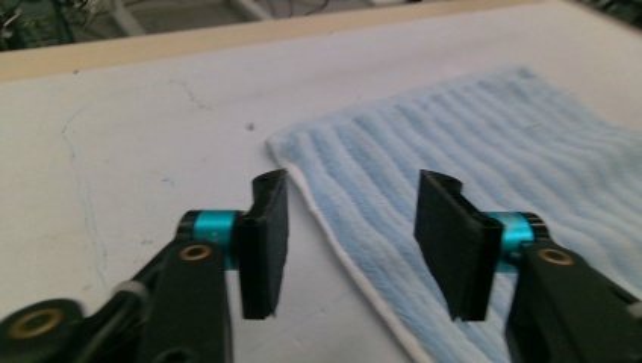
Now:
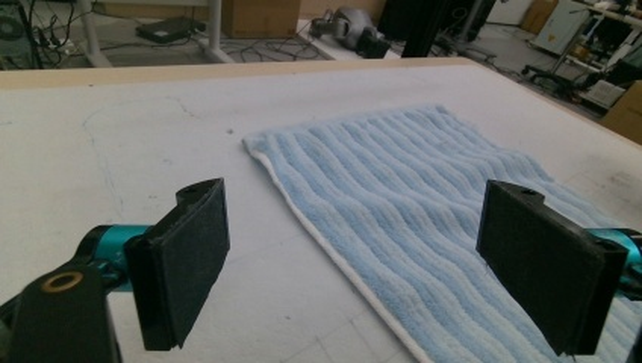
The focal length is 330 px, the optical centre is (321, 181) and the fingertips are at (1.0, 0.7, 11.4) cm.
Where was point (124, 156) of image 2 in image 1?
[112, 177]
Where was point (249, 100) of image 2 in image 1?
[275, 78]
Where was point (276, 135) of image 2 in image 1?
[311, 132]
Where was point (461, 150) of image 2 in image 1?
[561, 135]
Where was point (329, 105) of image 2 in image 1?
[378, 77]
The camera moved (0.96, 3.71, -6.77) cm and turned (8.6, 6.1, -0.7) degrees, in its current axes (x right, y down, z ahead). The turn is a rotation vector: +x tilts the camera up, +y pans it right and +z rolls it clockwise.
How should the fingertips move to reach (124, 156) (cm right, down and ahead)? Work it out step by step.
In image 1: (112, 177)
Lens distortion: small
With the camera's turn undone = (112, 177) rotated by (-8.6, -6.1, 0.7) degrees = (56, 226)
Parallax in y = 226 − 156 = 70 px
Pixels from centre = 226 − 181 = 45 px
Depth = (focal length × move down − pixels from centre × move ahead) / parallax = (330 × 3.71 − 45 × (-6.77)) / 70 = (1224.3 − (-304.65)) / 70 = 1528.95 / 70 = 21.8 cm
Right of the camera = (x − centre x) × depth / focal length = (124 − 321) × 21.8 / 330 = -13.0 cm
Down from the camera = (y − centre y) × depth / focal length = (156 − 181) × 21.8 / 330 = -1.7 cm
Offset = (right, down, depth) − fingertips = (-13.0, -1.7, 21.8) − (1.0, 0.7, 11.4) = (-14.0, -2.4, 10.4) cm
Between the fingers? no
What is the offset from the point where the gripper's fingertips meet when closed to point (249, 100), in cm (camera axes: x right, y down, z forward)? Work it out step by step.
In image 1: (275, 78)
Lens distortion: small
With the camera's turn undone = (275, 78) rotated by (-8.6, -6.1, 0.7) degrees = (242, 128)
Parallax in y = 128 − 100 = 28 px
Pixels from centre = 128 − 181 = -53 px
Depth = (focal length × move down − pixels from centre × move ahead) / parallax = (330 × 3.71 − (-53) × (-6.77)) / 28 = (1224.3 − 358.81) / 28 = 865.49 / 28 = 30.9 cm
Right of the camera = (x − centre x) × depth / focal length = (249 − 321) × 30.9 / 330 = -6.7 cm
Down from the camera = (y − centre y) × depth / focal length = (100 − 181) × 30.9 / 330 = -7.6 cm
Offset = (right, down, depth) − fingertips = (-6.7, -7.6, 30.9) − (1.0, 0.7, 11.4) = (-7.7, -8.3, 19.5) cm
Between the fingers? no
